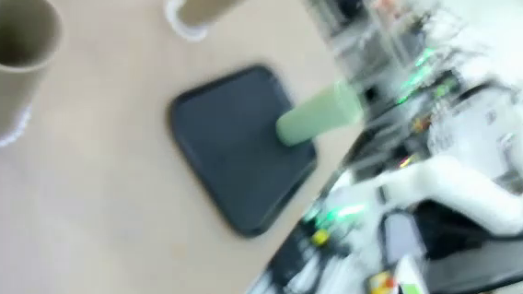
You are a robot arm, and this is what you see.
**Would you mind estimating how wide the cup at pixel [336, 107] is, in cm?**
About 7.0 cm.

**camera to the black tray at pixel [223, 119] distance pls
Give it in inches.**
About 22.6 in.

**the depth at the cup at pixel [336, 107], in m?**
About 0.598 m.

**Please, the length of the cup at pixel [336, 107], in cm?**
About 17.8 cm.

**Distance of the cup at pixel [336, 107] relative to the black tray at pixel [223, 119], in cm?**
About 20.4 cm.

